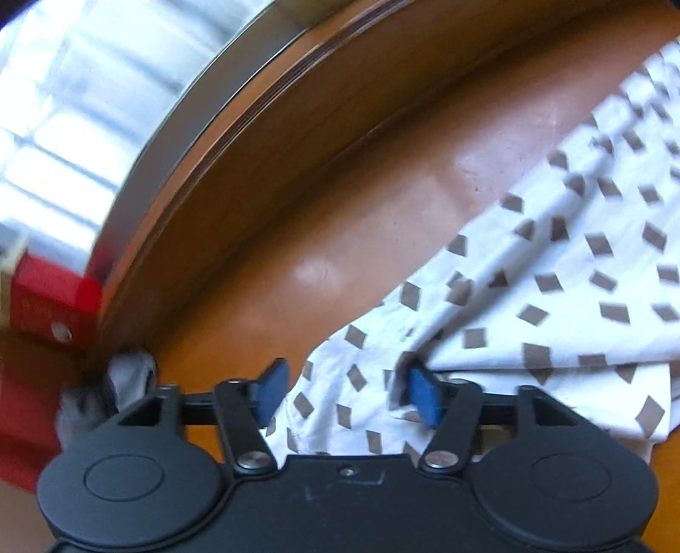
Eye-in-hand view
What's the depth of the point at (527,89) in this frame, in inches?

7.3

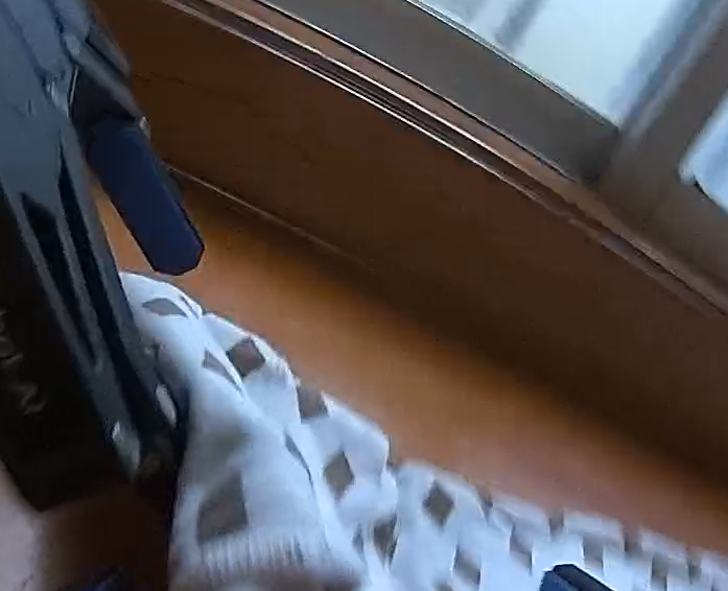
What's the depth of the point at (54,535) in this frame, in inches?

6.7

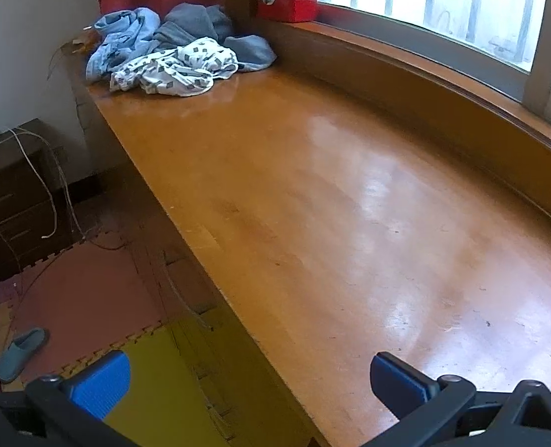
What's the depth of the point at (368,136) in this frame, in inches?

20.0

